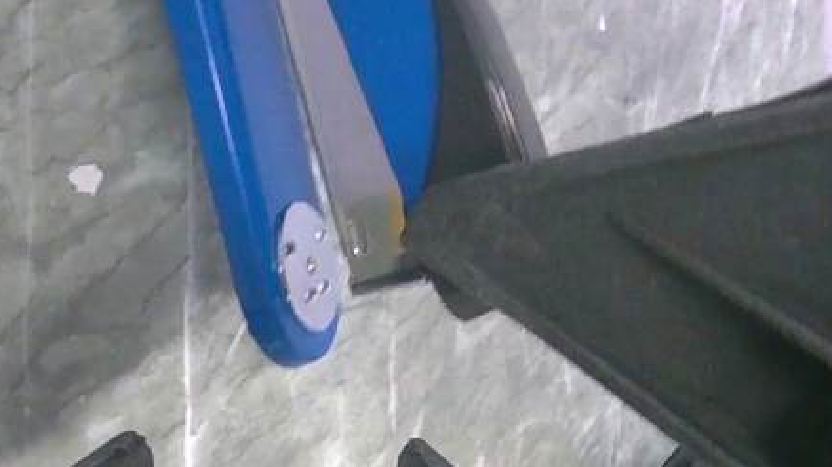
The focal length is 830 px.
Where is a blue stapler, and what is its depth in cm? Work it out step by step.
Position in the image: (358, 101)
Edges: (199, 133), (511, 55)
Span in pixels = sqrt((511 - 199)^2 + (133 - 55)^2) = 322 px
Actual span: about 6.0 cm
Depth = focal length * actual span / span in pixels = 830 * 6.0 / 322 = 15.5 cm
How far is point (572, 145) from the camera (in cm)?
30.5
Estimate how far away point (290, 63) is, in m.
0.16
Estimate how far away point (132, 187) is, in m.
0.18
